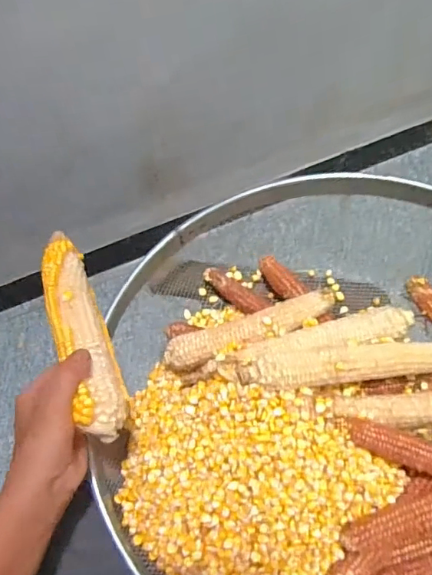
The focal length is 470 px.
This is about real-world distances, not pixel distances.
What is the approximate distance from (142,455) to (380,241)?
2.641ft

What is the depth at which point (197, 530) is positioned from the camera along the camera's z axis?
0.427 m

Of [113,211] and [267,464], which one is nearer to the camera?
[267,464]

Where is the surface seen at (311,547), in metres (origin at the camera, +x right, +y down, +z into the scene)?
(0.091, 0.249, 0.421)

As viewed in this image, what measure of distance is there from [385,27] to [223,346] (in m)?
0.679

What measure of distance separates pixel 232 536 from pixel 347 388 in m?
0.203

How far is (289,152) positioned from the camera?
38.04 inches

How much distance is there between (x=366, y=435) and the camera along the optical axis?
17.73 inches

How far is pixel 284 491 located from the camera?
42.6 cm

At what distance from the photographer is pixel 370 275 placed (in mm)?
1071

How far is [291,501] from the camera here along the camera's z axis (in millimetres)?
424

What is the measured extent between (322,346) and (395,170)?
31.55 inches

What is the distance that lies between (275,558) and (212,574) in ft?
0.201

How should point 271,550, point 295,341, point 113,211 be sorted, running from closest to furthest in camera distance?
point 271,550
point 295,341
point 113,211

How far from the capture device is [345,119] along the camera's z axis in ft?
3.185

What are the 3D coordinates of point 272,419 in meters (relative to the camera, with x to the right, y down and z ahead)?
(0.055, 0.134, 0.456)

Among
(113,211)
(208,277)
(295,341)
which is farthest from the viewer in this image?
(113,211)

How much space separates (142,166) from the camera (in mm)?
864

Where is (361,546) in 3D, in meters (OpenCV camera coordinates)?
(0.136, 0.243, 0.415)

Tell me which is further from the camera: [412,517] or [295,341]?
[295,341]

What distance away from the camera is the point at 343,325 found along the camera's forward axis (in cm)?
52.4

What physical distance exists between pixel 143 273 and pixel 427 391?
1.101 feet

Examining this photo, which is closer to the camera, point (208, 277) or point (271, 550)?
point (271, 550)
